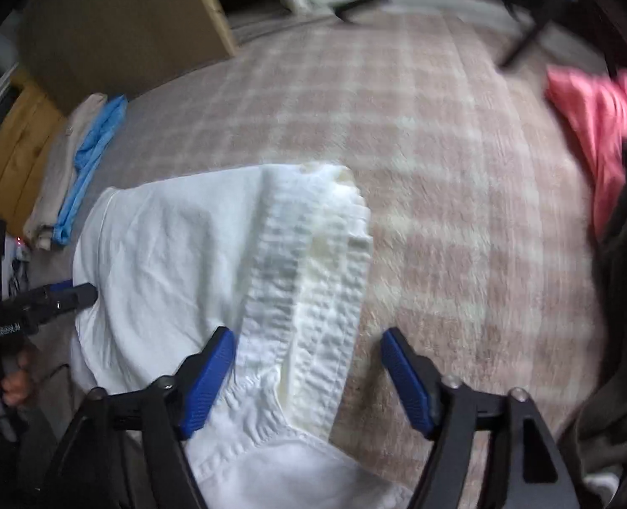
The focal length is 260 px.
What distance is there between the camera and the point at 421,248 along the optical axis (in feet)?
0.46

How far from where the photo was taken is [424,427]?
60 millimetres

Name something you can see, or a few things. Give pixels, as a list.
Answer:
- ribbed waistband (310,283)

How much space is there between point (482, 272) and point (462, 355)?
4.9 centimetres

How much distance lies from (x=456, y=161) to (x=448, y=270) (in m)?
0.08

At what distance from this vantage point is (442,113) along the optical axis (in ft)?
0.54

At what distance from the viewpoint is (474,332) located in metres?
0.12

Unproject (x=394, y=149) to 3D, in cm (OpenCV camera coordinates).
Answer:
(5.7, -7.3, 16.4)

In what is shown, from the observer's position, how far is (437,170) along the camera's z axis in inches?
6.00

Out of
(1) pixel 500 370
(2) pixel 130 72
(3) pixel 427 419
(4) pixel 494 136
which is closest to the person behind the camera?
(3) pixel 427 419

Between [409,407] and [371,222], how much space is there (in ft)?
0.34

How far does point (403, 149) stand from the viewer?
16.3 cm

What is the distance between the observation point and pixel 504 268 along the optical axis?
12.4 centimetres

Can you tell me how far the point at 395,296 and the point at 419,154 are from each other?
0.10m

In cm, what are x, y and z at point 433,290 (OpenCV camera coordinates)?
(6.5, 1.9, 13.0)

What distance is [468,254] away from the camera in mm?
132

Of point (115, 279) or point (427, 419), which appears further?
point (115, 279)

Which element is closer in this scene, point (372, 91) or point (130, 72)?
point (372, 91)
